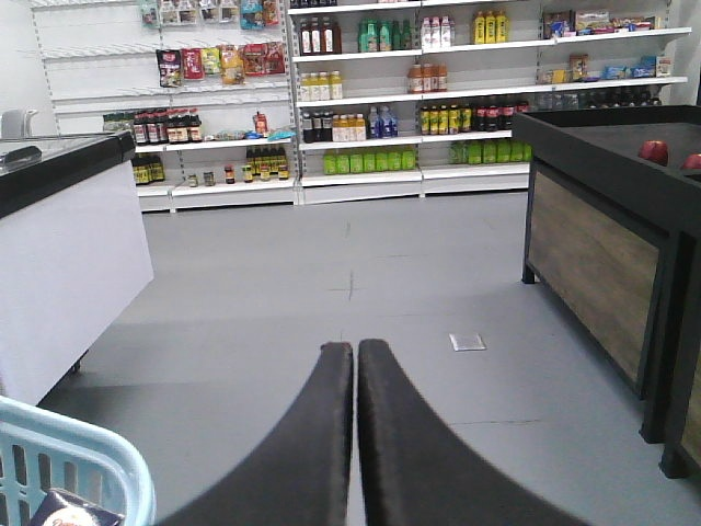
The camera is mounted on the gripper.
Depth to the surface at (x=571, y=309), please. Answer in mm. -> I'd say 1944 millimetres.
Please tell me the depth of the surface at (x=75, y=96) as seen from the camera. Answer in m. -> 4.131 metres from the camera.
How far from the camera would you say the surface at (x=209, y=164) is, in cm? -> Roughly 425.9 centimetres from the viewpoint.
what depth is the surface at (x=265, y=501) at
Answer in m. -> Maybe 0.062 metres.
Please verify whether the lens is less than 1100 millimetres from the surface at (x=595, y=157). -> No
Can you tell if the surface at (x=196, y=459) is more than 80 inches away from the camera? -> No
